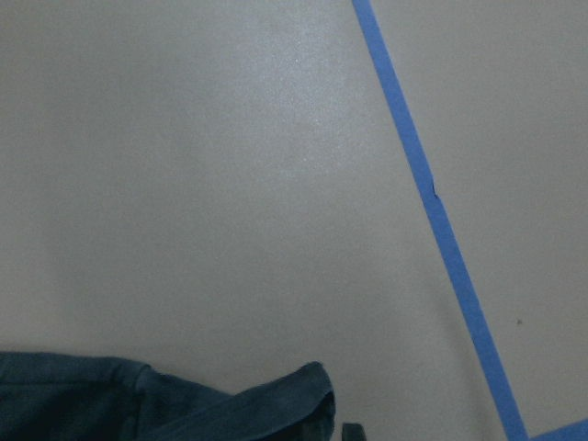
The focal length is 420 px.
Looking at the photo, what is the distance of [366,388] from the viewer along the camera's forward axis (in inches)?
8.13

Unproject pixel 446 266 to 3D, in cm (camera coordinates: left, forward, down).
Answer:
(-7.7, 21.8, 2.5)

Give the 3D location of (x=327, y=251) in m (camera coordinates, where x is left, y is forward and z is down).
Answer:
(-0.017, 0.219, 0.017)

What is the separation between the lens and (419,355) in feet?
0.688

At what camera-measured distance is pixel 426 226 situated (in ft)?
0.729

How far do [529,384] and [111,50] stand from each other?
0.284 metres

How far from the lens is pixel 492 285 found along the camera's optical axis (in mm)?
216

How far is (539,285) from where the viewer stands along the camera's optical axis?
0.217m

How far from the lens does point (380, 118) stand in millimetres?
234

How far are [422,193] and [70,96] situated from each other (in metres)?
0.200

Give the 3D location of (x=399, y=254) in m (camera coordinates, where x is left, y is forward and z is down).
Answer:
(-0.054, 0.219, 0.018)

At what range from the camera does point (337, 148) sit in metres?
0.230

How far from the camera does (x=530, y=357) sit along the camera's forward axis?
210mm

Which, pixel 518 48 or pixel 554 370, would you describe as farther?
pixel 518 48

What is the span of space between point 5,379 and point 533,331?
0.841 feet

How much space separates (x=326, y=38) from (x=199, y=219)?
12.5cm

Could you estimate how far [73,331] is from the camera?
21.2cm

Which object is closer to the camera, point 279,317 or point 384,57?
point 279,317

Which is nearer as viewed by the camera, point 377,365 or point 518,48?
point 377,365

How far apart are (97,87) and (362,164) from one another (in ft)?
0.501

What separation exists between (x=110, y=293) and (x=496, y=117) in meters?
0.226
